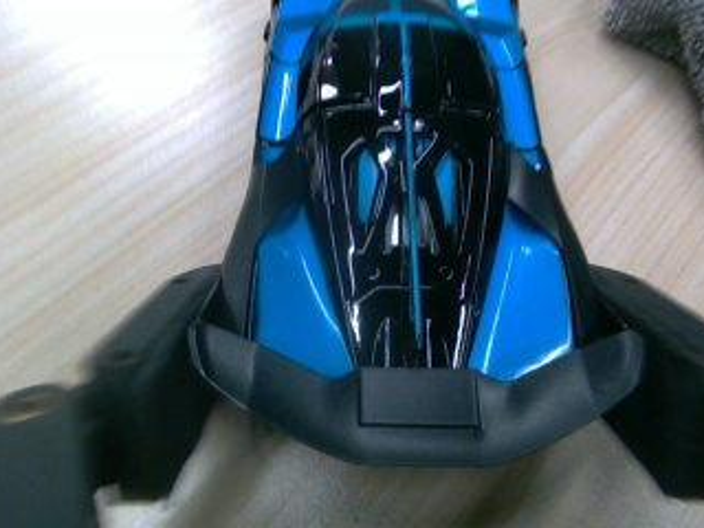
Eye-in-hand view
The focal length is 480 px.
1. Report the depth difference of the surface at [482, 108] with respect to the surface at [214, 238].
Approximately -32 millimetres.
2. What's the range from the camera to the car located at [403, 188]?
Approximately 79 millimetres.
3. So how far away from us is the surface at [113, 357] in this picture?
Approximately 64 millimetres.
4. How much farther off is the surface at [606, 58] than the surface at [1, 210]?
Approximately 30 millimetres.
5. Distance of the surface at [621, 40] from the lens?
Approximately 155 millimetres.
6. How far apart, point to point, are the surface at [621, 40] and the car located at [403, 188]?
Approximately 126 millimetres.
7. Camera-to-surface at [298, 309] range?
Approximately 73 millimetres.
